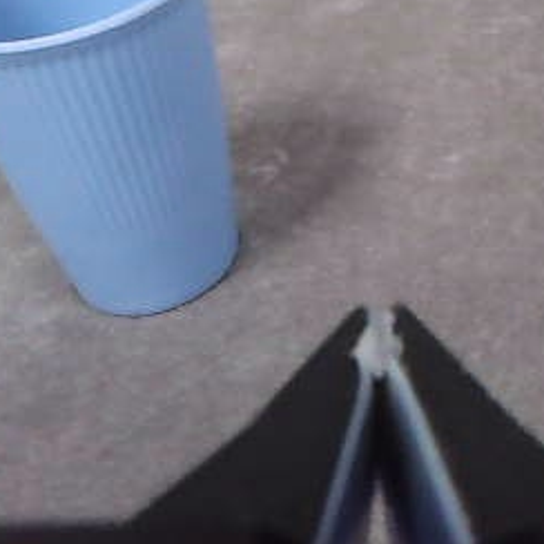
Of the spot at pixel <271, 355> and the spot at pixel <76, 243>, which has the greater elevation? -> The spot at pixel <76, 243>.
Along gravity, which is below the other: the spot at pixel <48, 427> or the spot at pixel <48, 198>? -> The spot at pixel <48, 427>.
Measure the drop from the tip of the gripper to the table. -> 119 mm.
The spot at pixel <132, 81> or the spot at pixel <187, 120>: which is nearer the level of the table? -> The spot at pixel <187, 120>.
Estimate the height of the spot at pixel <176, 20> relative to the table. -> 102 mm.
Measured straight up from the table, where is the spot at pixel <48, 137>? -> 85 mm.
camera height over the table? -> 215 mm.
